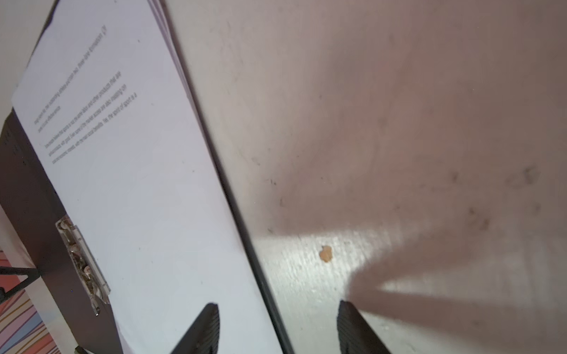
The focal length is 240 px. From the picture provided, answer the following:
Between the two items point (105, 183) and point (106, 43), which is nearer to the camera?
point (106, 43)

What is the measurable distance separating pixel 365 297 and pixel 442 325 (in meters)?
0.026

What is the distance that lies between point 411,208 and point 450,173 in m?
0.015

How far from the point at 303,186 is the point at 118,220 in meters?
0.161

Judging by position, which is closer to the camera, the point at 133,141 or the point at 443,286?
the point at 443,286

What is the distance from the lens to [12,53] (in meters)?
0.183

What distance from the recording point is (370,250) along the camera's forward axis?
88 millimetres

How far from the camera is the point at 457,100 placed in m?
0.064

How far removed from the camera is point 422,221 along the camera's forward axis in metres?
0.077

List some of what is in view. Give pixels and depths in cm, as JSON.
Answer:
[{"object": "metal spine clip", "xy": [82, 266], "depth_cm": 24.6}, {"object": "thin open folder", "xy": [33, 205], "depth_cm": 27.8}]

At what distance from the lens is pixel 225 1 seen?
3.37 inches

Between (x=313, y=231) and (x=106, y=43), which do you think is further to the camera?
(x=106, y=43)

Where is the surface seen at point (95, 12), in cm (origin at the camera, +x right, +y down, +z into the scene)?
(-9.7, -7.9, 11.9)

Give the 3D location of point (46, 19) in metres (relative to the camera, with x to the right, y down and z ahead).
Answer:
(-0.149, -0.093, 0.144)

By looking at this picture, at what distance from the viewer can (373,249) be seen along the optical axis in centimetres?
8.7

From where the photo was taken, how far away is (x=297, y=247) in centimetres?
10.5

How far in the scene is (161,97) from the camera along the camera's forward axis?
0.116 metres

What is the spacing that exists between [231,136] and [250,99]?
1.9 cm
